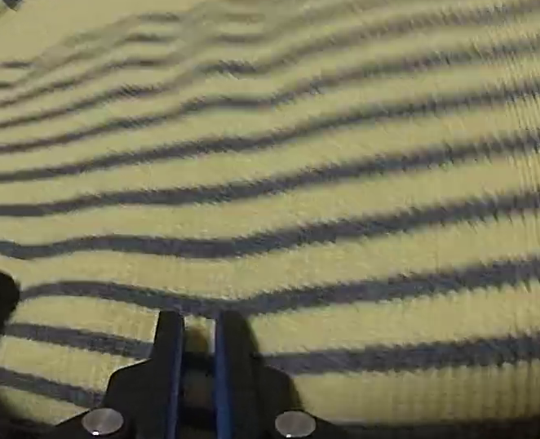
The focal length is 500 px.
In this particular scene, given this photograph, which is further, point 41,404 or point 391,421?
point 41,404

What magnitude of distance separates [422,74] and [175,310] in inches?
3.70

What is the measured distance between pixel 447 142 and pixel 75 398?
12.1 centimetres

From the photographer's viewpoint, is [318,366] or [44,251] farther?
[44,251]

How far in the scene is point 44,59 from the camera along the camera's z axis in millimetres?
238

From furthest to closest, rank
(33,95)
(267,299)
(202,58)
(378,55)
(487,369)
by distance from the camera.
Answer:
(33,95)
(202,58)
(378,55)
(267,299)
(487,369)

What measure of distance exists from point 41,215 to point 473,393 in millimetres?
154

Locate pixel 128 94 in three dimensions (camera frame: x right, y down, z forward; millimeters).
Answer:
(-55, -49, 188)

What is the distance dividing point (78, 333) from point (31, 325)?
0.02 meters

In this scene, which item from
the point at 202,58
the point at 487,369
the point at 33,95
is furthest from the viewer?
the point at 33,95

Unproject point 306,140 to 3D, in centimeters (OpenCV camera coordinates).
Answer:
(1.0, -2.2, 14.0)

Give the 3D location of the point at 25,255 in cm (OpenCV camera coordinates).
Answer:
(-8.7, 1.4, 16.4)

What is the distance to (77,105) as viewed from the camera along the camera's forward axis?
0.20m

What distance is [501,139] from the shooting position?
0.11 m

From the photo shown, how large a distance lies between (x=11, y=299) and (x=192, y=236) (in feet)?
0.23

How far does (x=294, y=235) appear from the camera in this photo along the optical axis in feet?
0.41

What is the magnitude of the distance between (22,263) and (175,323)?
0.08 m

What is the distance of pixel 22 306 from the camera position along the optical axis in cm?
15.0

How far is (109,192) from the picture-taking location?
163 millimetres

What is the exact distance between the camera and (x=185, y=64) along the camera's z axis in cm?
18.3

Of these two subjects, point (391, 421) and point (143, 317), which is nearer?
point (391, 421)

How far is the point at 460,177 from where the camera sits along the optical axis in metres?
0.11

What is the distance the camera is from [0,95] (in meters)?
0.23
